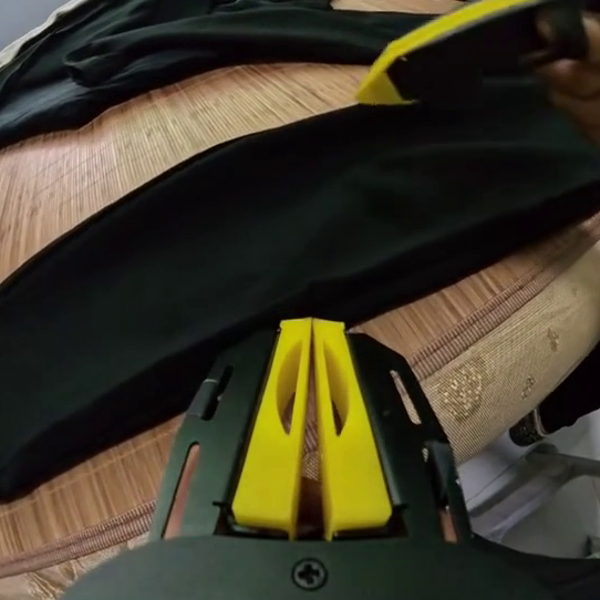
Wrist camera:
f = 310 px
What's the z-distance of the point at x=117, y=539 from the camera? Answer: Around 7.6 inches.
Where along the depth axis is the point at x=102, y=312, counting from the camera? Answer: Around 10.9 inches.
For this image, determine the depth of the point at x=69, y=404. Answer: Around 9.4 inches.
What's the range from the camera to the point at x=217, y=322? Answer: Around 10.4 inches.
